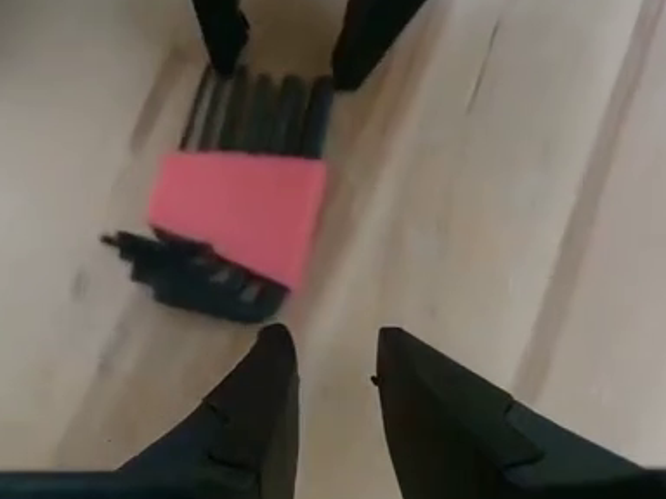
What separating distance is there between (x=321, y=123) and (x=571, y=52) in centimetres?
7.6

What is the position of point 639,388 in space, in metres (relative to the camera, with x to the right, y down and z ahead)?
(0.079, 0.036, 0.151)

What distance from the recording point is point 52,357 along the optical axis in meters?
0.120

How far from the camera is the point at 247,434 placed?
0.065m

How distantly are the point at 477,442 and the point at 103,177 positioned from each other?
10.4 centimetres

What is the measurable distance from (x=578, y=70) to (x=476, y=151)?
40 mm

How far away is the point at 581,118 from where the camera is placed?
158 mm

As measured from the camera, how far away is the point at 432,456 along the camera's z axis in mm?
78

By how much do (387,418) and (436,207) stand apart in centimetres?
6.4

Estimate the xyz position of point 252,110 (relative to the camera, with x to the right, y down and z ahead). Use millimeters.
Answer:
(-20, -33, 134)

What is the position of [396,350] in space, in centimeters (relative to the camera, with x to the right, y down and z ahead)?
(1.0, 1.7, 9.5)

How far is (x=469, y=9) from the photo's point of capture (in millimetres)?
155

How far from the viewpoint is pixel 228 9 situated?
4.47 inches

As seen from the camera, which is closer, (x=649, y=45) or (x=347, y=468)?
(x=347, y=468)

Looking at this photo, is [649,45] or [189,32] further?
[649,45]

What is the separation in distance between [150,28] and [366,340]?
93 mm

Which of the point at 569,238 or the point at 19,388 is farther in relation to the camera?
the point at 569,238

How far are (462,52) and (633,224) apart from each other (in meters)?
0.065

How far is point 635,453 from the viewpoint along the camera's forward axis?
14.9 cm

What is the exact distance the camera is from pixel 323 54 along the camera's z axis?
14.0cm

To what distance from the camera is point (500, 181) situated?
0.490 feet
